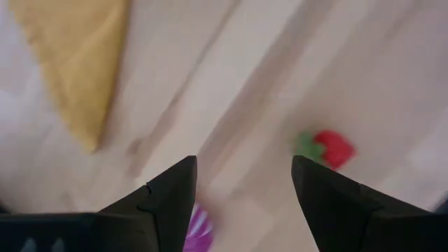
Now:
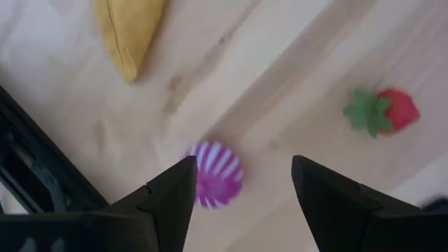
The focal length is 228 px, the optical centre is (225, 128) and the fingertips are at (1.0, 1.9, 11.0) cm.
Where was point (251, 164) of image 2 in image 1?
[220, 214]
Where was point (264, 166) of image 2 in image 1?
[232, 213]
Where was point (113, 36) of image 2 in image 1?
[69, 112]
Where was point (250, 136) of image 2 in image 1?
[215, 187]
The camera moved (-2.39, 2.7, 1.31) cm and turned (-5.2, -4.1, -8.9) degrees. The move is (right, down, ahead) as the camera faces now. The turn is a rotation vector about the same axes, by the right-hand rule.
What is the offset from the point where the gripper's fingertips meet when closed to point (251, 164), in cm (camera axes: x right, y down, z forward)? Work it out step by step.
Match in image 1: (220, 214)
Lens distortion: small
Without the rotation = (220, 214) rotated by (5.2, 4.1, 8.9) degrees = (225, 191)
Disparity in y = 191 - 164 = 27 px
Pixels from centre = 191 - 128 = 63 px
Depth = (focal length * move down - pixels from centre * move ahead) / disparity = (228 * 2.7 - 63 * 1.31) / 27 = (615.6 - 82.53) / 27 = 533.07 / 27 = 19.7 cm
Right of the camera = (x - centre x) * depth / focal length = (251 - 225) * 19.7 / 228 = 2.2 cm
Down from the camera = (y - centre y) * depth / focal length = (164 - 128) * 19.7 / 228 = 3.1 cm
Offset = (right, down, depth) - fingertips = (2.2, 3.1, 19.7) - (1.0, 1.9, 11.0) = (1.2, 1.2, 8.7) cm
Would the fingertips close on that exact spot? no
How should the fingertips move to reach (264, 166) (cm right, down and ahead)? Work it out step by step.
Match in image 1: (232, 213)
Lens distortion: small
Without the rotation = (232, 213) rotated by (5.2, 4.1, 8.9) degrees = (237, 192)
Disparity in x = 237 - 264 = -27 px
Pixels from centre = 237 - 225 = 12 px
Depth = (focal length * move right - pixels from centre * move ahead) / disparity = (228 * (-2.39) - 12 * 1.31) / (-27) = (-544.92 - 15.72) / (-27) = -560.64 / (-27) = 20.8 cm
Right of the camera = (x - centre x) * depth / focal length = (264 - 225) * 20.8 / 228 = 3.6 cm
Down from the camera = (y - centre y) * depth / focal length = (166 - 128) * 20.8 / 228 = 3.5 cm
Offset = (right, down, depth) - fingertips = (3.6, 3.5, 20.8) - (1.0, 1.9, 11.0) = (2.6, 1.6, 9.8) cm
Would the fingertips close on that exact spot? no
